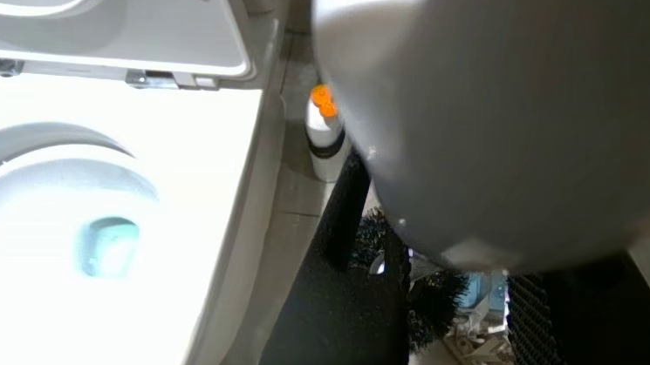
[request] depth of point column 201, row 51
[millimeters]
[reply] It's about 577 millimeters away.
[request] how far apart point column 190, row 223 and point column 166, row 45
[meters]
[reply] I'd say 0.180 meters.
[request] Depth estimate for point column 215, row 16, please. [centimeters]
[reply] Roughly 52.6 centimeters.
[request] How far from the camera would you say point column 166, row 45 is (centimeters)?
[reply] Maybe 57.3 centimeters.
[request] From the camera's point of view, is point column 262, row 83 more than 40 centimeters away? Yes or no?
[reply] Yes
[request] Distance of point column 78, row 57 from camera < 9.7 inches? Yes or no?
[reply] No
